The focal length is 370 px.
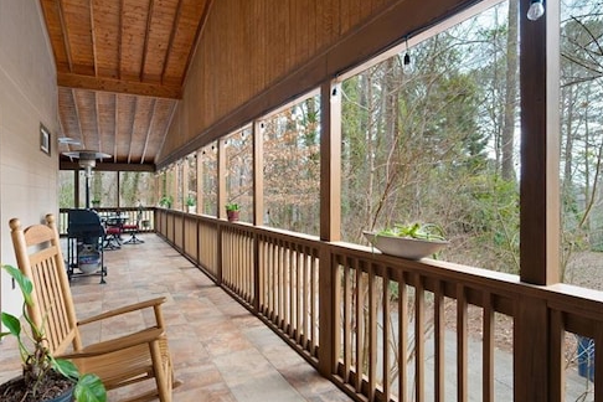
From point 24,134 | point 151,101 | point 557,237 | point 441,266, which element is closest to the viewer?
point 557,237

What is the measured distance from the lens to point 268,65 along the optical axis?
3742 mm

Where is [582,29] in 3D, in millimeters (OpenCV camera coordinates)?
(1351, -830, 1828)

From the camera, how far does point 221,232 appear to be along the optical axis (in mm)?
5164

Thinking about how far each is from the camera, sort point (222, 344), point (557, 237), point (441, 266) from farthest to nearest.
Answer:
1. point (222, 344)
2. point (441, 266)
3. point (557, 237)

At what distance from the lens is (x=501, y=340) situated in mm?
2135

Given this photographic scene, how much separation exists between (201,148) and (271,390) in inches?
192

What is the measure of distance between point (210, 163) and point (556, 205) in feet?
23.8

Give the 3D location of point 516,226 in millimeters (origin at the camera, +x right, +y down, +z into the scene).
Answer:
(1375, 162, 2419)

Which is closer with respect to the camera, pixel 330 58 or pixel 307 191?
pixel 330 58

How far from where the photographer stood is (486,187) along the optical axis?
2.55m

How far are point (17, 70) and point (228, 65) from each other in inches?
97.6

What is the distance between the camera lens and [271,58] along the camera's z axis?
3.68 meters

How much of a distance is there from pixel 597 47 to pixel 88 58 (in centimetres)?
837

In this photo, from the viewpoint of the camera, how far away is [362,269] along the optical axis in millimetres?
2411

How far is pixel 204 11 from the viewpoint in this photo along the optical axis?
649cm

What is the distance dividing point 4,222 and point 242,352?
2684 millimetres

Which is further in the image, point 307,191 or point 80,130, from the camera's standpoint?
point 80,130

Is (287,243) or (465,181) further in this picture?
(287,243)

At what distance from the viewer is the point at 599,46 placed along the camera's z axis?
5.80ft

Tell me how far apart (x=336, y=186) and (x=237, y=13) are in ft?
10.8

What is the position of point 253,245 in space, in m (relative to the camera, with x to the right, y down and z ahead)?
(-0.54, 0.49, 4.06)

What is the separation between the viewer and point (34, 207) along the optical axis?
5003 millimetres
